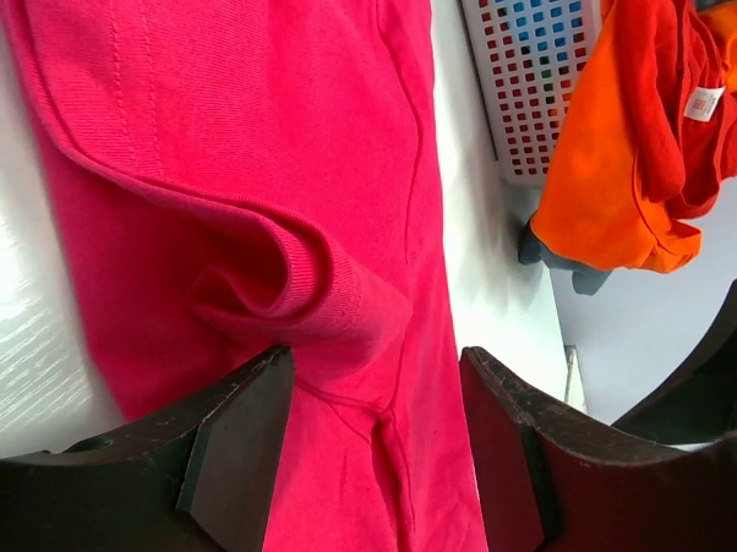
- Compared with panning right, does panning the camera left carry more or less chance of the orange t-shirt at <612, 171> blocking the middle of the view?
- Less.
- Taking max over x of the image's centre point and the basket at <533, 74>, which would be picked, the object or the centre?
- The object.
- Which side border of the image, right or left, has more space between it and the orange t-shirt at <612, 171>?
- Left.
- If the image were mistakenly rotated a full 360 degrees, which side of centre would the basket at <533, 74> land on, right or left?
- Right.
